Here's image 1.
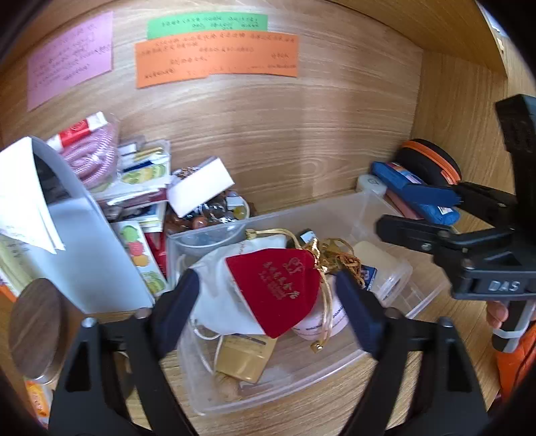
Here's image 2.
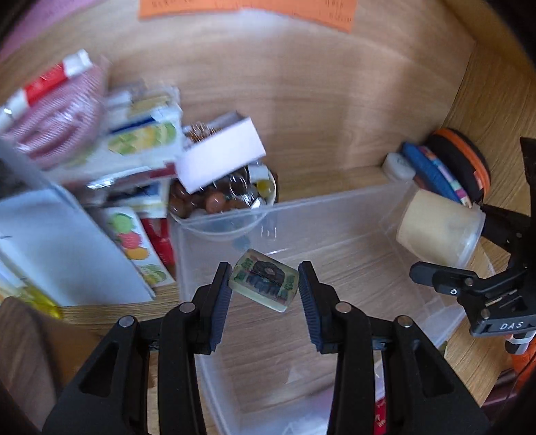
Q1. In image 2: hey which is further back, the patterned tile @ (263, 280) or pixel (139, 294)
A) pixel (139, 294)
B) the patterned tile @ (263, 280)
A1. A

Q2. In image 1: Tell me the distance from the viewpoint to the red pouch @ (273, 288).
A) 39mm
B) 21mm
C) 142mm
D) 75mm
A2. C

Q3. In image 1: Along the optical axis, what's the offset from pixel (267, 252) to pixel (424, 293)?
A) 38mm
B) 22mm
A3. A

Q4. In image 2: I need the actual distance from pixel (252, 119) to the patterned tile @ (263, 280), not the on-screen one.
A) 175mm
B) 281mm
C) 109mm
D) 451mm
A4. A

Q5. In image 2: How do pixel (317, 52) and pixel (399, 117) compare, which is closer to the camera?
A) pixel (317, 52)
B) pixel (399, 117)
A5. A

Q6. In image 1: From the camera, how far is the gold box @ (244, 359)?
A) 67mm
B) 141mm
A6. B

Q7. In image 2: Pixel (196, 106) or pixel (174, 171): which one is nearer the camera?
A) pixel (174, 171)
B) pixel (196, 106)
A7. A

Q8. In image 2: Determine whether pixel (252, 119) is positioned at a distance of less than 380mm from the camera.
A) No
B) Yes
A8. B

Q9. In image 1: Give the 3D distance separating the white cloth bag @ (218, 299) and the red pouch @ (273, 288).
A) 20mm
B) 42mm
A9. B

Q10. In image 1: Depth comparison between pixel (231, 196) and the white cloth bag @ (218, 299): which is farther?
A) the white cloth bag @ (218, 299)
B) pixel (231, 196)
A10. B

